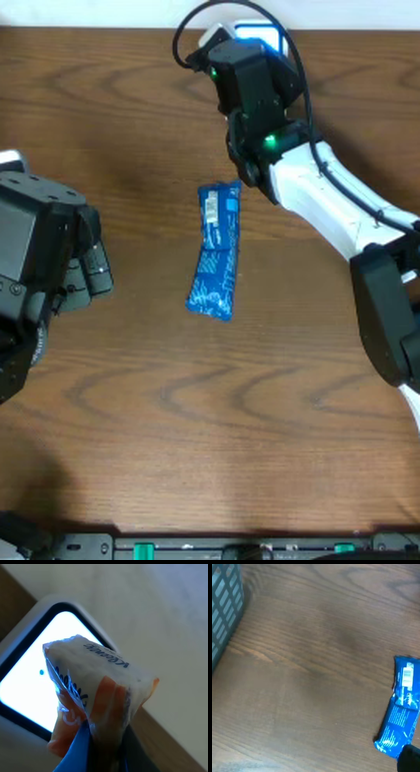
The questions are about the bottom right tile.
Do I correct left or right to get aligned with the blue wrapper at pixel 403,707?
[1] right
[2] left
1
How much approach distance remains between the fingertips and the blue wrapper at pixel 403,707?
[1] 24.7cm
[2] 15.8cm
1
